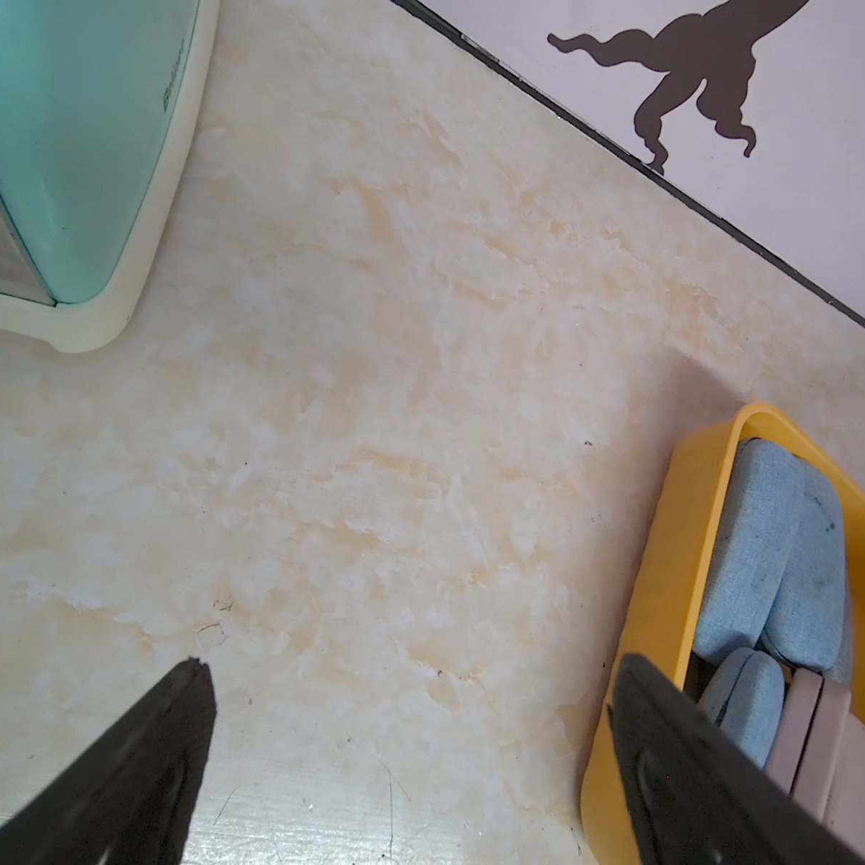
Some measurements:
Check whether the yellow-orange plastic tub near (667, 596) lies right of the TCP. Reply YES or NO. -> YES
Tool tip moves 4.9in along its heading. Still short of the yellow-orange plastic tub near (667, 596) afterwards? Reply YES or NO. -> YES
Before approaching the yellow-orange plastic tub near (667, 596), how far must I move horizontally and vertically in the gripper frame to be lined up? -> right 7.2in, then down 6.5in
